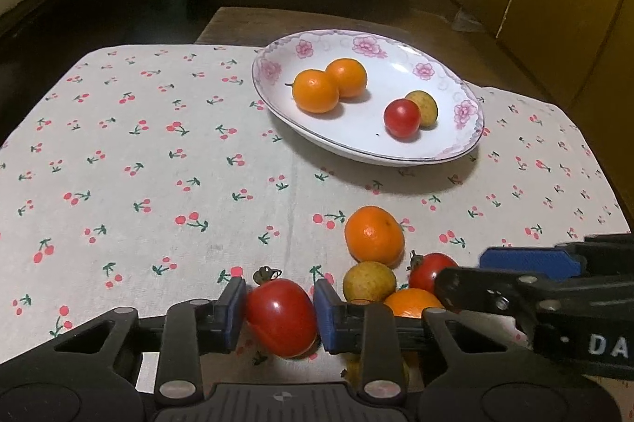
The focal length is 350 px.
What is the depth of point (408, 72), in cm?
29.9
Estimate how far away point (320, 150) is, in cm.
24.4
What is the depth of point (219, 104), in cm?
27.0
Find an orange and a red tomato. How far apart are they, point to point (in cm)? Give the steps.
Orange: at (374, 236), depth ≈ 17.4 cm
Red tomato: at (279, 312), depth ≈ 13.5 cm
Offset in the image plane ≈ 5.6 cm
Depth offset = 17.4 - 13.5 = 3.9 cm
Distance = √(offset in the image plane² + depth offset²) = √(5.6² + 3.9²) = 6.8 cm
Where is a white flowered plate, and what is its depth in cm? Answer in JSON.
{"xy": [351, 132], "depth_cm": 24.9}
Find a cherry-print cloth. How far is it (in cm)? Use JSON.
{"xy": [149, 182], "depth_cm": 21.1}
